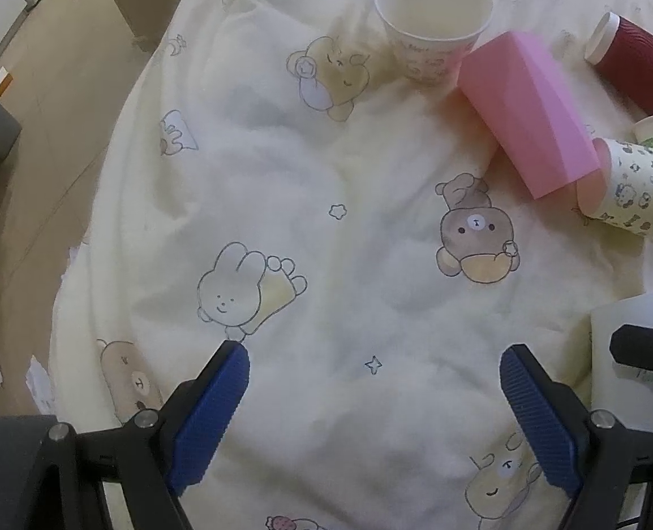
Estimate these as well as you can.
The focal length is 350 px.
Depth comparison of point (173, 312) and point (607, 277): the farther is point (607, 277).
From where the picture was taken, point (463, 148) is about 19.6 centimetres away.
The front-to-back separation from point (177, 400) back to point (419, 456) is 5.3 centimetres.
